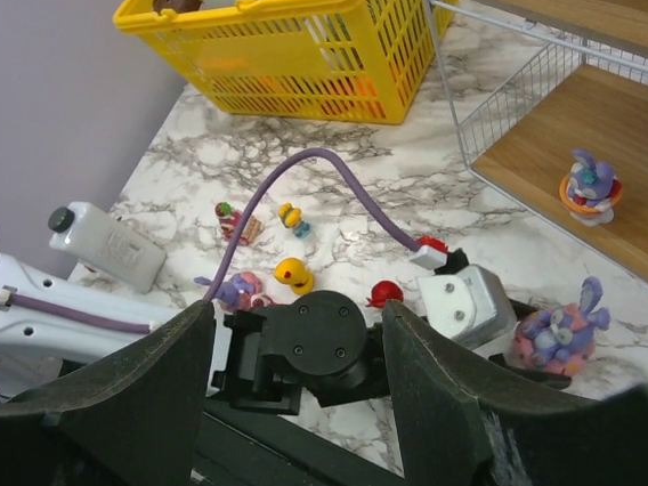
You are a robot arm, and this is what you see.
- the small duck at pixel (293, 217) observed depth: 59.4cm
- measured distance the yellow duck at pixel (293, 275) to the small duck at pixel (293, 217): 8.8cm
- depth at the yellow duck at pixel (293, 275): 54.5cm
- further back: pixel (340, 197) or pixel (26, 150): pixel (26, 150)
